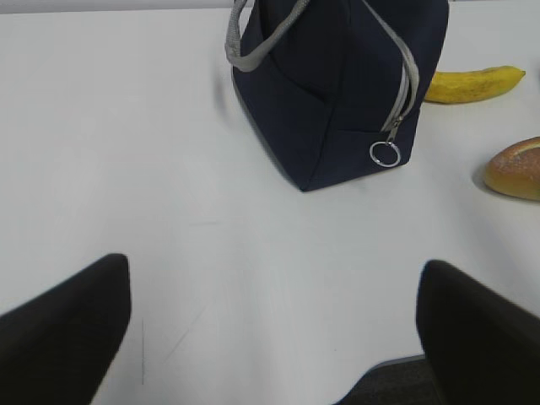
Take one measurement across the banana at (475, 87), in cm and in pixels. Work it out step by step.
Physical size ≈ 3.7 cm
Endpoints: (474, 72), (476, 100)
Apparent size = √((476 - 474)² + (100 - 72)²) = 28 px
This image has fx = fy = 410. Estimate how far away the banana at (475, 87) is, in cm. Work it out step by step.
Distance = focal length × physical size / apparent size = 410 × 3.7 / 28 = 54.2 cm
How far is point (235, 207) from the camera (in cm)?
42.4
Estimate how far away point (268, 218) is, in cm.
41.7
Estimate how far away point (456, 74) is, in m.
0.547
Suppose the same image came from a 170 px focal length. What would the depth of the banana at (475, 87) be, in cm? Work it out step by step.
Distance = focal length × physical size / apparent size = 170 × 3.7 / 28 = 22.5 cm
